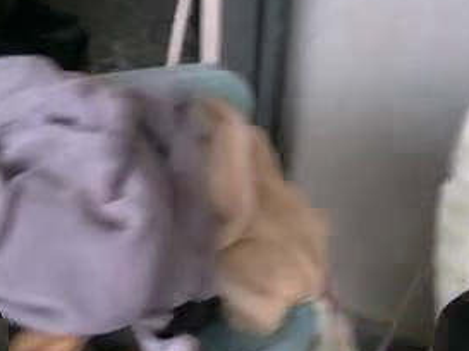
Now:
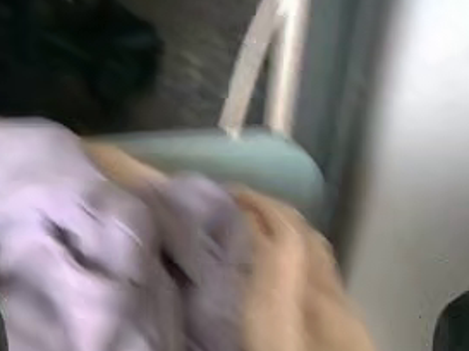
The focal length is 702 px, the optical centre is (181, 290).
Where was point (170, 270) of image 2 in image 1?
[149, 140]
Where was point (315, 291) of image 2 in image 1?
[259, 168]
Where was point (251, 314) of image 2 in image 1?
[213, 174]
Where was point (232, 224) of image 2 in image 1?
[189, 106]
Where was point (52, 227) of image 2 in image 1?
[50, 117]
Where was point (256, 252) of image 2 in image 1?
[212, 131]
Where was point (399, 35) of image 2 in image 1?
out of view
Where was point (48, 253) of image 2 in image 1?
[51, 133]
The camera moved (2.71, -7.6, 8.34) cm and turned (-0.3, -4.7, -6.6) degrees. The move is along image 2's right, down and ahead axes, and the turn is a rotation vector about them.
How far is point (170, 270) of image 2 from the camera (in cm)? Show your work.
Same point in image 1: (149, 140)
Lens distortion: small
Without the rotation = (149, 140) rotated by (0.3, 4.7, 6.6) degrees = (224, 137)
Disparity in y = 137 - 270 = -133 px
Pixels from centre = 137 - 290 = -153 px
Depth = (focal length * move down - pixels from centre * move ahead) / disparity = (702 * (-7.6) - (-153) * 8.34) / (-133) = (-5335.2 - (-1276.02)) / (-133) = -4059.18 / (-133) = 30.5 cm
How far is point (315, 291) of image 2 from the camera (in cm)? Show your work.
Same point in image 1: (259, 168)
Lens distortion: small
Without the rotation = (259, 168) rotated by (0.3, 4.7, 6.6) degrees = (332, 176)
Disparity in y = 176 - 291 = -115 px
Pixels from centre = 176 - 290 = -114 px
Depth = (focal length * move down - pixels from centre * move ahead) / disparity = (702 * (-7.6) - (-114) * 8.34) / (-115) = (-5335.2 - (-950.76)) / (-115) = -4384.44 / (-115) = 38.1 cm
